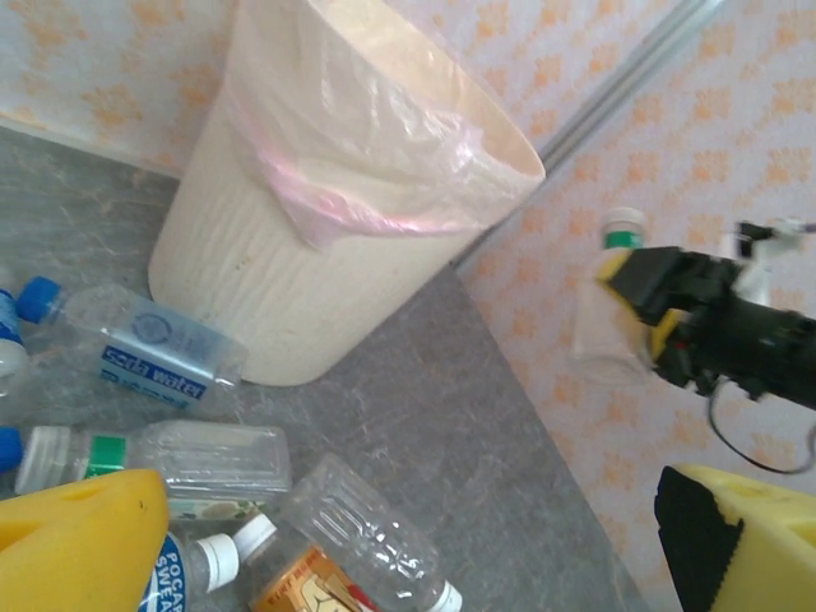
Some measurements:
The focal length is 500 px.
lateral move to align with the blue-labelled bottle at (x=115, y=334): 21 cm left.
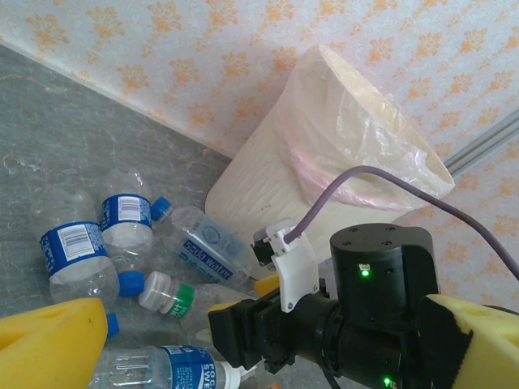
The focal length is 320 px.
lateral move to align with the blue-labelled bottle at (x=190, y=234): 9 cm left.
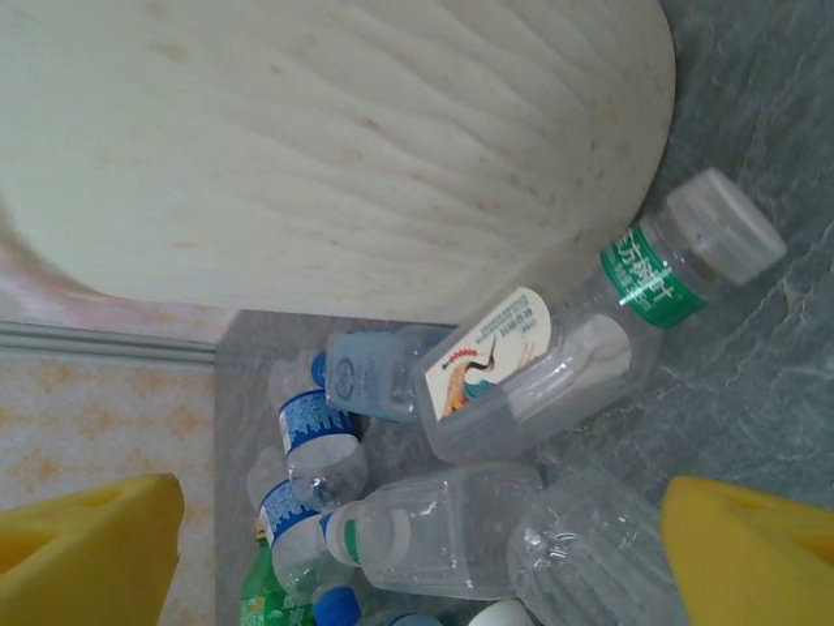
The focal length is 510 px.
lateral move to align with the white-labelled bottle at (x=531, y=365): 4 cm right.
